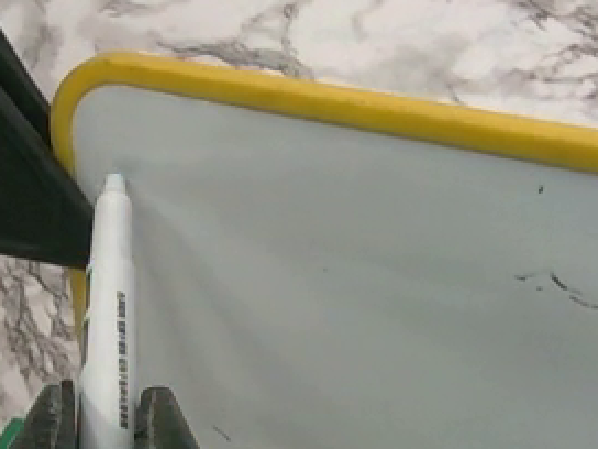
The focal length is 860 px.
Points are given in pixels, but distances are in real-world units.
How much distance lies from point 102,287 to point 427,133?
63mm

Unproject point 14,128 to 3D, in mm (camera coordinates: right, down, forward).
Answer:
(-61, -21, 180)

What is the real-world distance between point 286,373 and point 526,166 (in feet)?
0.243

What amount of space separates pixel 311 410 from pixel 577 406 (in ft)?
0.189

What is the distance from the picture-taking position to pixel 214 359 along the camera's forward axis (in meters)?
0.201

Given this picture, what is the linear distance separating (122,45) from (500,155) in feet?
1.380

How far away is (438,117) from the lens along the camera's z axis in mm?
150

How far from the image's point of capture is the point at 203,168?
0.582ft

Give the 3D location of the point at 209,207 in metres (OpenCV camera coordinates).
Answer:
(-0.019, -0.003, 0.182)

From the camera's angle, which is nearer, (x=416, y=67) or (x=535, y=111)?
(x=535, y=111)

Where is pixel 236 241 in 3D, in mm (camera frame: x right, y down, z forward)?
(-14, 4, 183)

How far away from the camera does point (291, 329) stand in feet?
0.613

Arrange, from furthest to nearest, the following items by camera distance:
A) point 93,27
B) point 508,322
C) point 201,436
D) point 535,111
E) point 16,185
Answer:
point 93,27 > point 535,111 > point 201,436 > point 16,185 > point 508,322

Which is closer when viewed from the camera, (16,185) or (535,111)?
(16,185)

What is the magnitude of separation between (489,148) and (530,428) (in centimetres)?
5.7

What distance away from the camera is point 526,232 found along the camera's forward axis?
152 mm

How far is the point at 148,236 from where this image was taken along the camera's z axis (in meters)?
0.193

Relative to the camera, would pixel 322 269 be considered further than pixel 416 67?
No

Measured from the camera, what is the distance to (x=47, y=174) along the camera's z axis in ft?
0.609

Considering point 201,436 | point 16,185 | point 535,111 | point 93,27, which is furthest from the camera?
point 93,27

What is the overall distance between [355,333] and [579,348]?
4.3 cm

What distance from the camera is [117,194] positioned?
7.08 inches

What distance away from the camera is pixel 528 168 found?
14.6 centimetres
